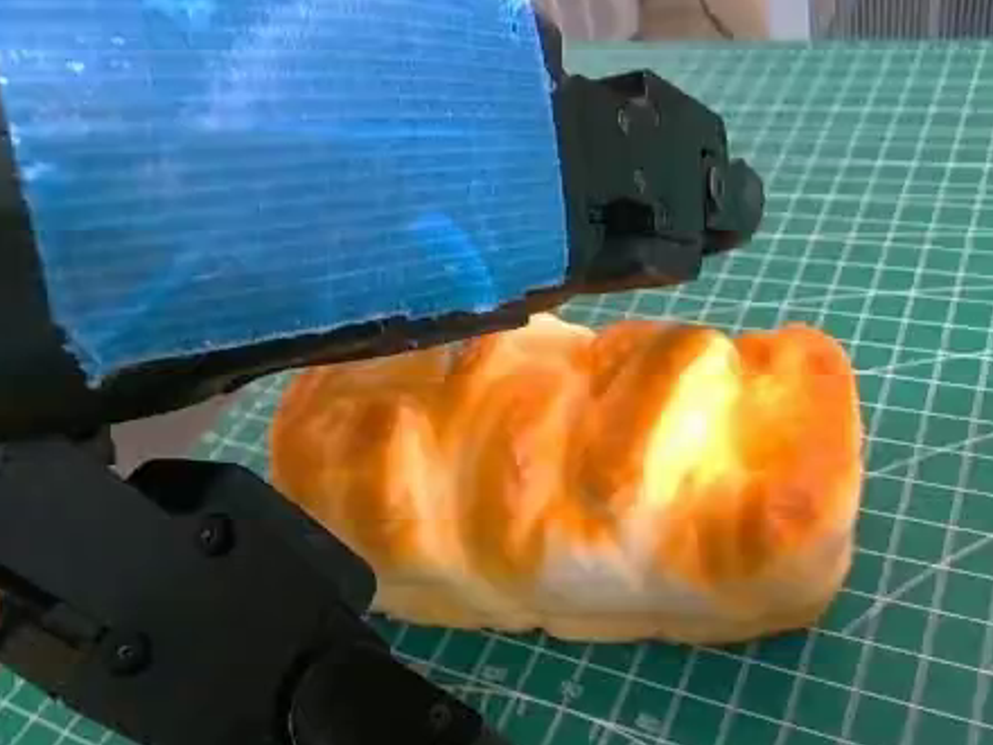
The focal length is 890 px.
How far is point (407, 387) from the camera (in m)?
0.16
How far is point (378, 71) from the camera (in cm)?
6.8
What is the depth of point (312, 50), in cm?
6.4
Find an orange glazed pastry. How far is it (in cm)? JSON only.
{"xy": [628, 479], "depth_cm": 14.2}
